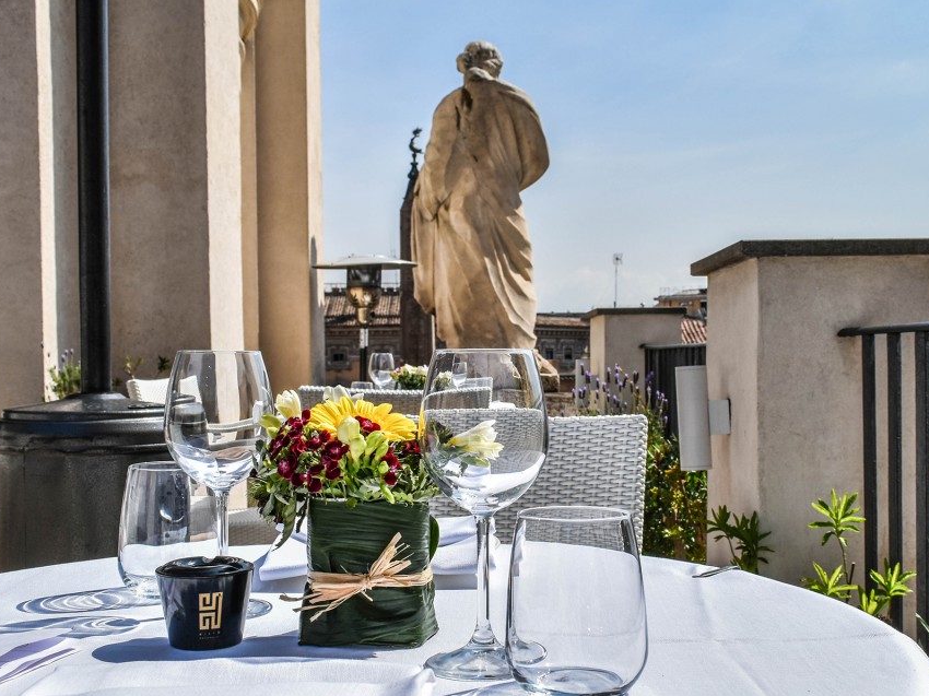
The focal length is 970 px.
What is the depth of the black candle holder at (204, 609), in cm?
87.2
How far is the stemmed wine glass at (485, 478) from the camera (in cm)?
85.5
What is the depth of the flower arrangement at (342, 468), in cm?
91.6
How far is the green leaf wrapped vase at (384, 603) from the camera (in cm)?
87.9
